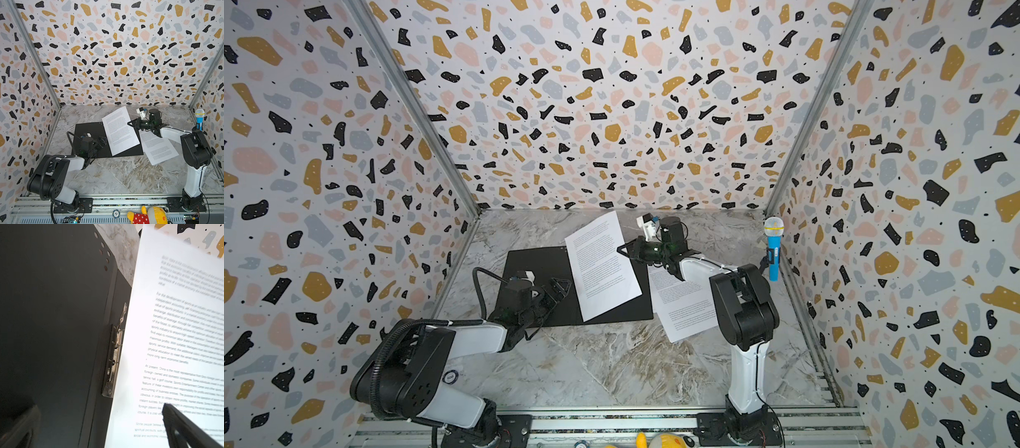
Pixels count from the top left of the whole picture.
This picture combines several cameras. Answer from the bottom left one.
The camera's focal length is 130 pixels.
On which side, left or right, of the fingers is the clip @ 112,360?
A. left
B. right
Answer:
B
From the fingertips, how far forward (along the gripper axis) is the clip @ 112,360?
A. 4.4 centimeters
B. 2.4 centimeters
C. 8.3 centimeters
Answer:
C
